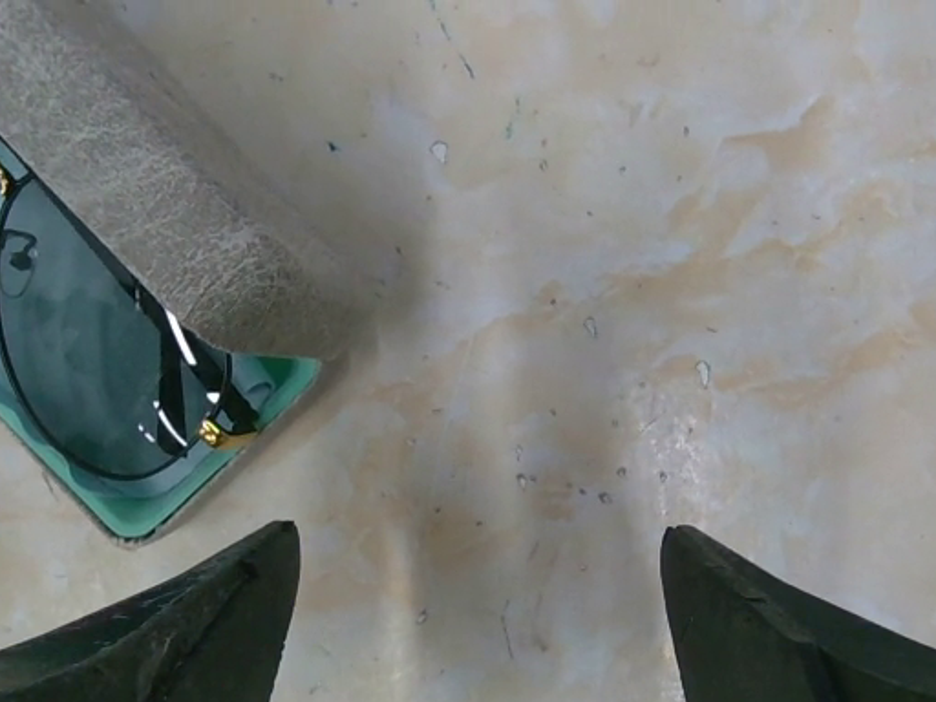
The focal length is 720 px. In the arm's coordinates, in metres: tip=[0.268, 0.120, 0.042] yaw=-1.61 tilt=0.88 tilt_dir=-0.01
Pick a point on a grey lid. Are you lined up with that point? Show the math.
Grey lid: at (63, 81)
Going straight down, the gripper lands at: (486, 526)
Error right in the image ≈ -0.053 m
Error up in the image ≈ 0.067 m
Image right, in the arm's axes = (cos(yaw), sin(yaw)) = (cos(-1.61), sin(-1.61)) = (-0.039, -0.999)
Image up, in the arm's axes = (-sin(yaw), cos(yaw)) = (0.999, -0.039)
Move = error right × image right + error up × image up = -0.053 × (-0.039, -0.999) + 0.067 × (0.999, -0.039) = (0.069, 0.050) m
Target = tip + move = (0.268, 0.120) + (0.069, 0.050) = (0.337, 0.170) m
Length of the move = √(0.069² + 0.050²) = 0.085 m
Lined up (within 0.02 m)? 0.085 ≥ 0.02, so no
